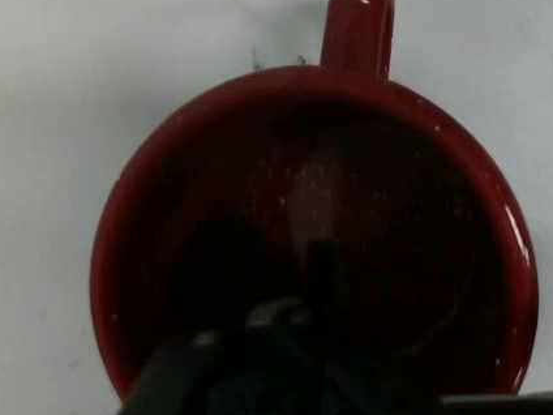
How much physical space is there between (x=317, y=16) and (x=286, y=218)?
7.4 cm

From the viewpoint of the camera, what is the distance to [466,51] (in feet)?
0.82

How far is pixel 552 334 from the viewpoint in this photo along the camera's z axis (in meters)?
0.26

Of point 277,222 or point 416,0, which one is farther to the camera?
point 416,0

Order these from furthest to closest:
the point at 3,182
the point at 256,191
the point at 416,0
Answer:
1. the point at 3,182
2. the point at 416,0
3. the point at 256,191

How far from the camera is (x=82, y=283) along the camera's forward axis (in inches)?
11.18

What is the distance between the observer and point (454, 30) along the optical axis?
9.82 inches

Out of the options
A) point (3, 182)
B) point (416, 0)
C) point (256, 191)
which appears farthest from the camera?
point (3, 182)

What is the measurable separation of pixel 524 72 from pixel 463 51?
0.068 ft

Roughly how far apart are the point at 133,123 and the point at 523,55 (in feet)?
0.43

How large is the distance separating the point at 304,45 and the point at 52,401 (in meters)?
0.15

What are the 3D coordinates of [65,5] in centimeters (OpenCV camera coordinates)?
(-7.1, -6.8, 27.0)

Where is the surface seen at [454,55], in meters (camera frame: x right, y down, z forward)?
(0.057, -0.049, 0.251)

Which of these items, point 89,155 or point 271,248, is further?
point 89,155

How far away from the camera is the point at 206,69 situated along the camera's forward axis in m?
0.27

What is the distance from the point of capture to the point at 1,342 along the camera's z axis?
292 millimetres

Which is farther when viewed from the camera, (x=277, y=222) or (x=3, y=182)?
(x=3, y=182)

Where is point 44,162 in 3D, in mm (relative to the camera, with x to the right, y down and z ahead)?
(-79, -16, 279)

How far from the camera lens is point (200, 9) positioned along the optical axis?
262mm

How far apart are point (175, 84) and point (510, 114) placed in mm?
111

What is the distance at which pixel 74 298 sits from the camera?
0.935ft

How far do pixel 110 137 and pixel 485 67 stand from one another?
0.13 meters

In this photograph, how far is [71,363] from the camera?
0.948ft
